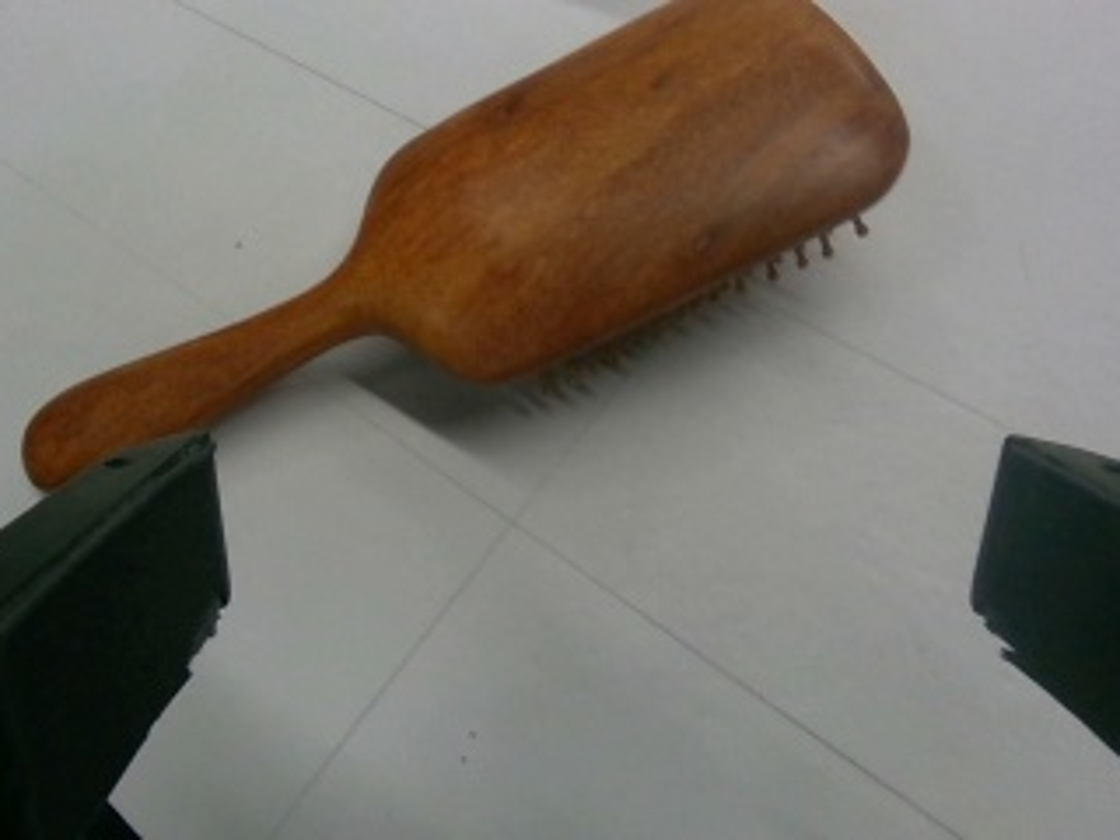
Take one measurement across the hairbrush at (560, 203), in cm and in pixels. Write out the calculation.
Real size ≈ 23.2 cm
Opposite edges: (28, 421), (881, 73)
Size in the image = sqrt((881 - 28)^2 + (421 - 73)^2) = 921 px
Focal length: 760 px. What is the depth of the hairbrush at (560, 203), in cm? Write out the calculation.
Distance from the camera = focal length * real size / size in the image = 760 * 23.2 / 921 = 19.1 cm
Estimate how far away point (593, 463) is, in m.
0.20
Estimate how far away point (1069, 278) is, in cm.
21.1
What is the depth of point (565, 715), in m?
0.18
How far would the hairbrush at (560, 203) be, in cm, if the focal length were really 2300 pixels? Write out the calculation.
Distance from the camera = focal length * real size / size in the image = 2300 * 23.2 / 921 = 57.9 cm
